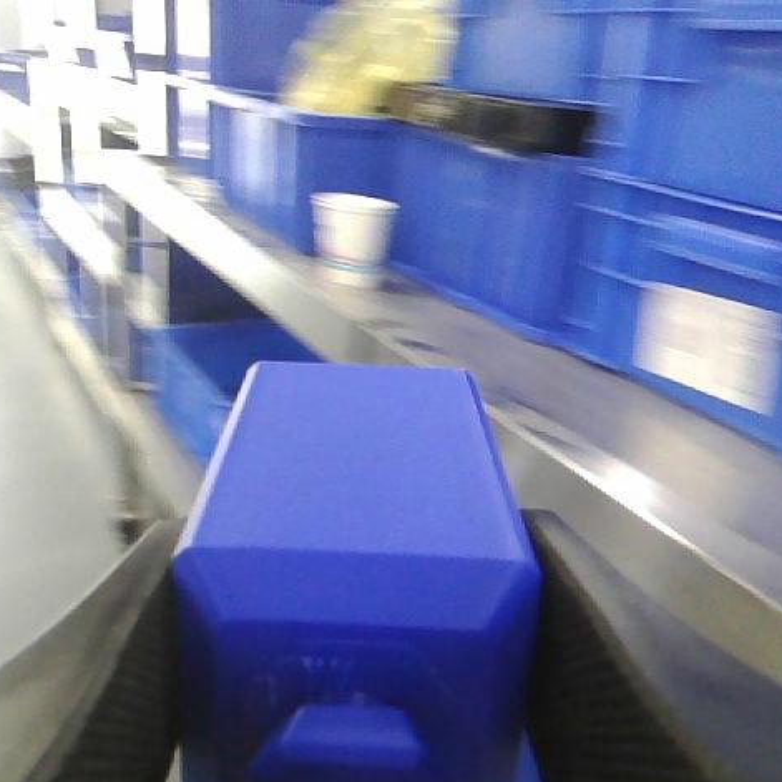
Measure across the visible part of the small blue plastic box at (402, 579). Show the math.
Physical span ≈ 4.4 cm
Endpoints: (175, 579), (540, 579)
Apparent span = 540 − 175 = 365 px
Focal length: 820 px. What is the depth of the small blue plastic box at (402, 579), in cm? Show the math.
Distance = focal length × physical span ÷ apparent span = 820 × 4.4 ÷ 365 = 9.9 cm
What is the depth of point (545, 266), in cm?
81.1
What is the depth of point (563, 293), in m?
0.811
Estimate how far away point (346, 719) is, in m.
0.092
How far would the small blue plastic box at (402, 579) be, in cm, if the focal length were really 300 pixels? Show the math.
Distance = focal length × physical span ÷ apparent span = 300 × 4.4 ÷ 365 = 3.6 cm
